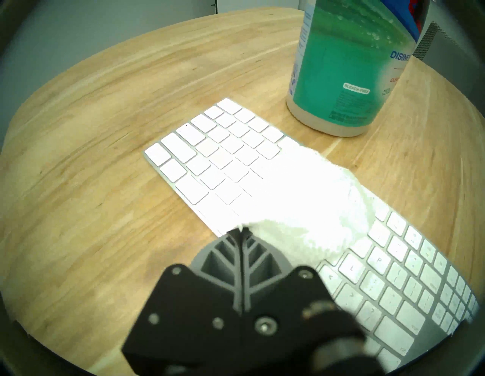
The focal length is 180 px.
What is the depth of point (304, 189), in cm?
14.1
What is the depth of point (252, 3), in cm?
143.7
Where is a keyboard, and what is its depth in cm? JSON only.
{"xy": [229, 174], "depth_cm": 15.6}
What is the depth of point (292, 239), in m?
0.121
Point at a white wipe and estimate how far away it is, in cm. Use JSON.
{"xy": [314, 209], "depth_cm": 12.9}
